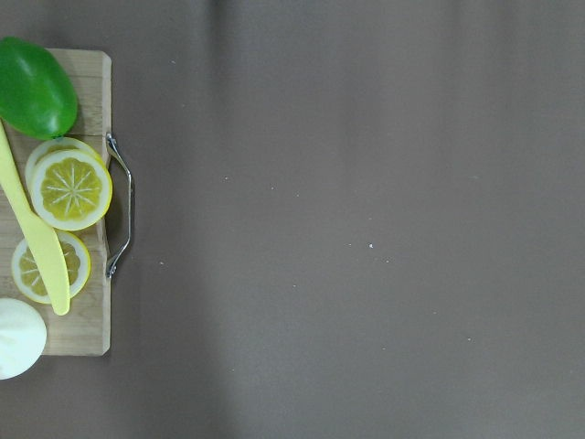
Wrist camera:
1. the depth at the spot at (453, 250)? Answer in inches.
14.5 in.
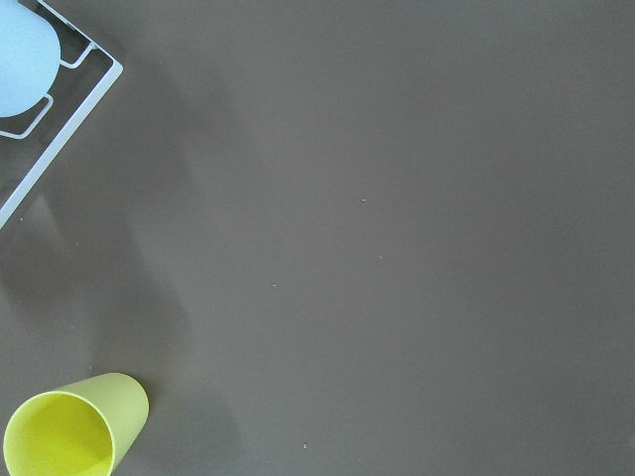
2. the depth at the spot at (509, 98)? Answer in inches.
14.6 in.
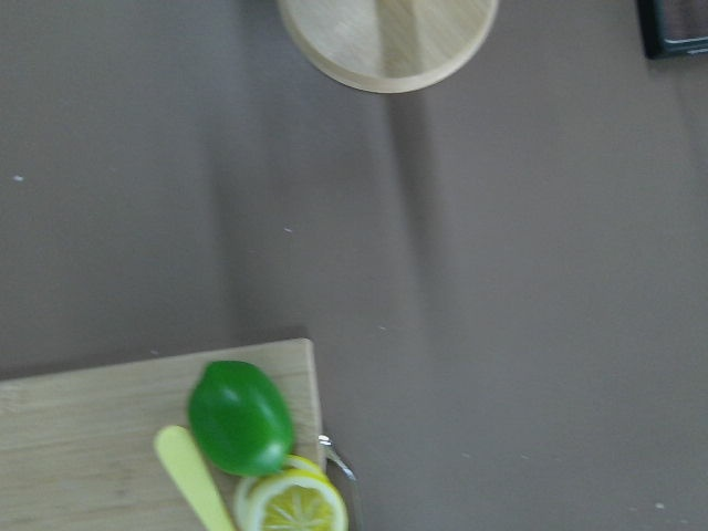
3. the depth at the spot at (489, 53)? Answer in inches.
13.9 in.
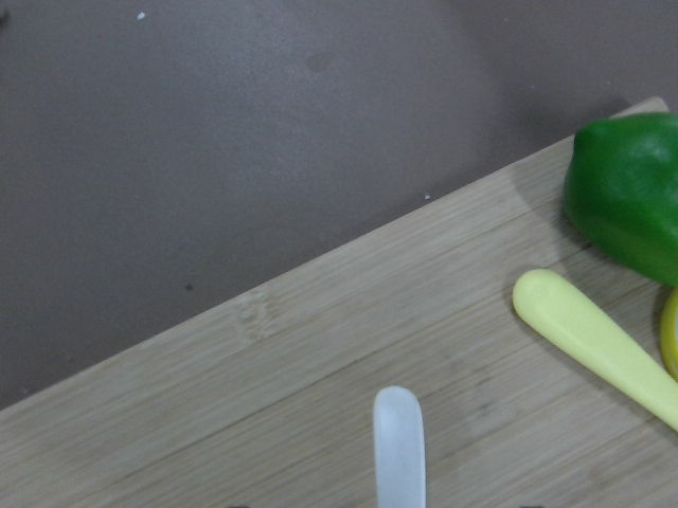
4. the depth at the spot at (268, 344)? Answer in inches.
7.2 in.
